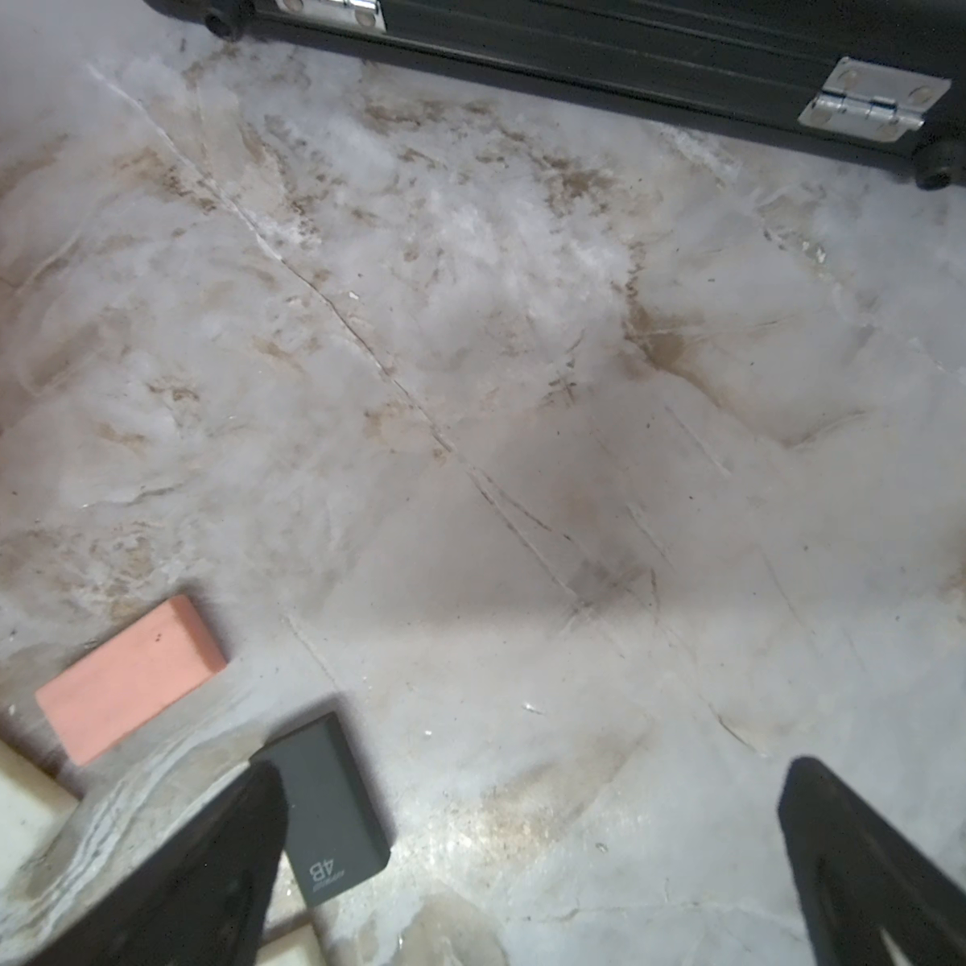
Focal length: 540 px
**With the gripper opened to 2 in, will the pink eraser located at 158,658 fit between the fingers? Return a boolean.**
true

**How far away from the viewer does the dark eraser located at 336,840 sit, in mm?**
It's 157 mm away.

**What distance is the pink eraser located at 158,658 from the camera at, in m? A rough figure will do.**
0.16 m, roughly.

